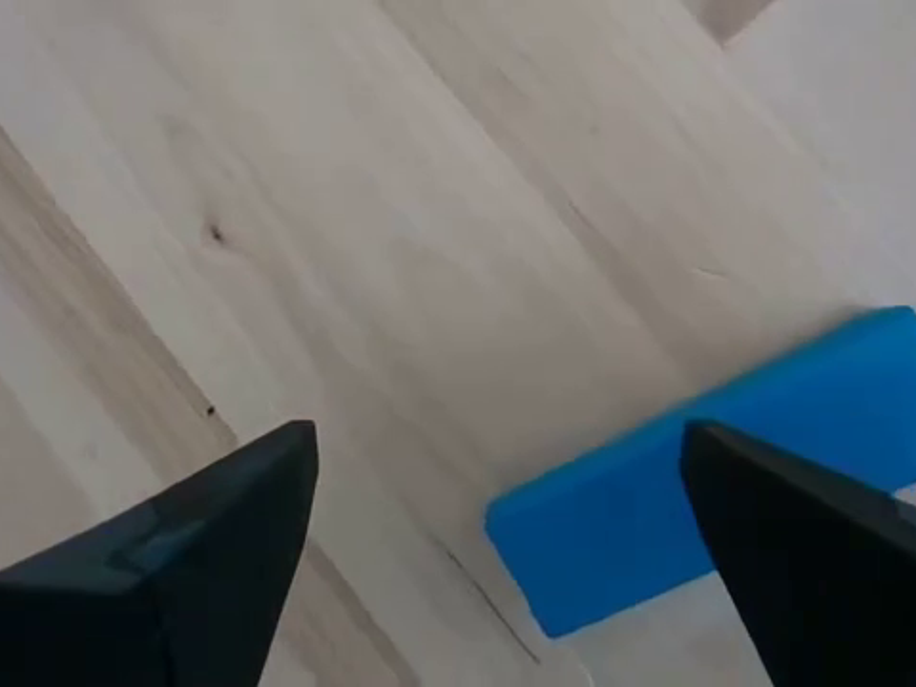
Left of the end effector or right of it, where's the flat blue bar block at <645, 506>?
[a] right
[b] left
a
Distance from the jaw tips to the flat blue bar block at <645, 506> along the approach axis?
9 millimeters
